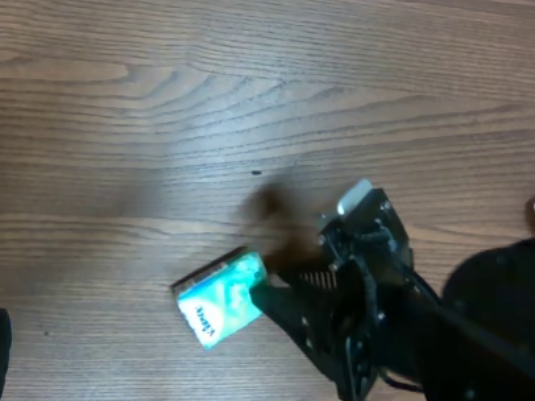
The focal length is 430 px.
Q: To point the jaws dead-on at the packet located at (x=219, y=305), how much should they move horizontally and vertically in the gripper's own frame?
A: Move 0.9 centimeters to the right and 17.1 centimeters down.
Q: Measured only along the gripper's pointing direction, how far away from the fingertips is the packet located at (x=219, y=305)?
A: Around 18.9 centimeters to go.
